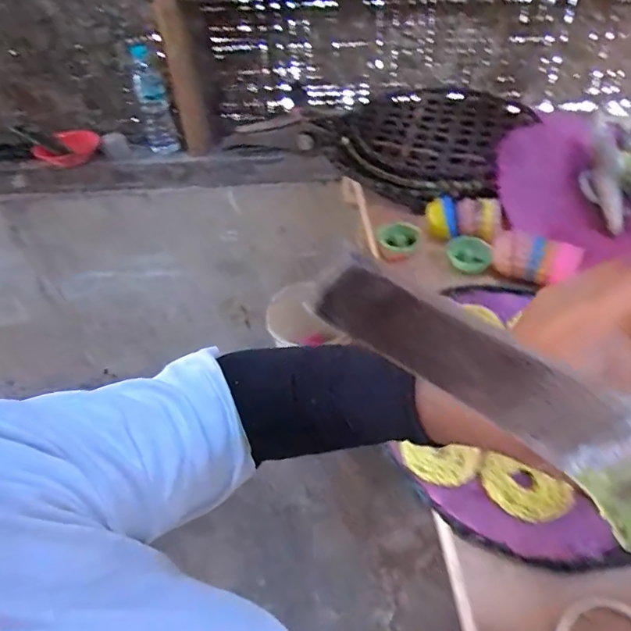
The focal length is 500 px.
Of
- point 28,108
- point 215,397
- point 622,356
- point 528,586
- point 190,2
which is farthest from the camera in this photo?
point 28,108

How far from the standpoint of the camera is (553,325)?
20.6 centimetres

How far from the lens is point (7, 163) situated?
124.6 cm

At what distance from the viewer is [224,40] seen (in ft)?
3.743

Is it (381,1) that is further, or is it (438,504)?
(381,1)

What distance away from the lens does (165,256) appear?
1.377 metres

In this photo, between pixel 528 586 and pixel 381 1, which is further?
pixel 381 1

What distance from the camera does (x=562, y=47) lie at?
1109 millimetres

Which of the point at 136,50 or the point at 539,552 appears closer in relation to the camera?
the point at 539,552

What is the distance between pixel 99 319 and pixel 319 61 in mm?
933

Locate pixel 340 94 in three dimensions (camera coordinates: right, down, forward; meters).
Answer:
(0.059, -0.535, 1.203)

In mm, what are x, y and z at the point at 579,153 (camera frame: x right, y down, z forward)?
(440, -269, 828)

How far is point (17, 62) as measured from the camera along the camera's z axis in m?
1.167

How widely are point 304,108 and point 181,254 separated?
1.645 feet

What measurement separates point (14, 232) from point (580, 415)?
1516 millimetres

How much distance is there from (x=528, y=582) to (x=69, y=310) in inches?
54.10

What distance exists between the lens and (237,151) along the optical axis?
123.6cm

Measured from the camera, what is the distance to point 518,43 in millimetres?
1097

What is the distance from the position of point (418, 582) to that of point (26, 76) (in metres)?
1.556

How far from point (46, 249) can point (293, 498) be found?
98.2 cm

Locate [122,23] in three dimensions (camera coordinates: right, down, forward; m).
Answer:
(-0.456, -0.690, 1.179)

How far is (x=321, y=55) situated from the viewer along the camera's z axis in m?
1.139

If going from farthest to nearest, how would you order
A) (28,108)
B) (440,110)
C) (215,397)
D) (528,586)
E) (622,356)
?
(28,108) → (440,110) → (528,586) → (215,397) → (622,356)
